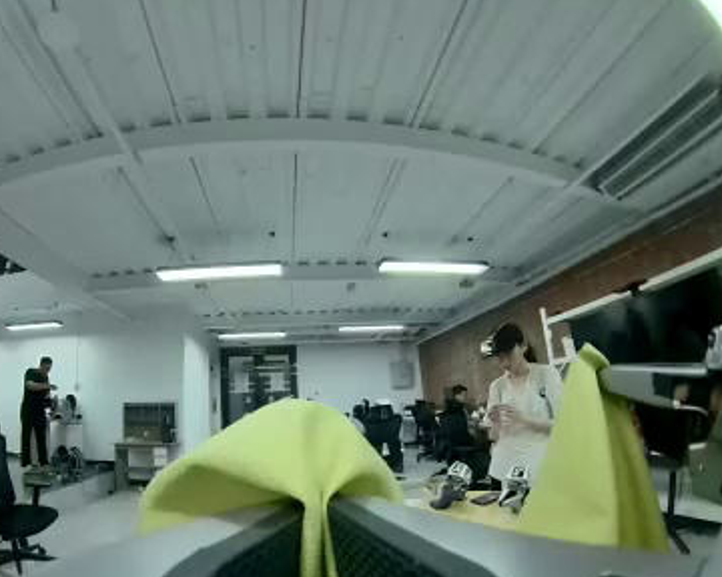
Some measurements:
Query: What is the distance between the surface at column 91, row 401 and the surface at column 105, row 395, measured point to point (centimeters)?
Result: Approximately 27.3 centimeters.
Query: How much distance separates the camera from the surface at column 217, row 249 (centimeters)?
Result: Approximately 298.9 centimeters.
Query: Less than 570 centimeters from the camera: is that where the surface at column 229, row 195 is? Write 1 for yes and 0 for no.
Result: 1
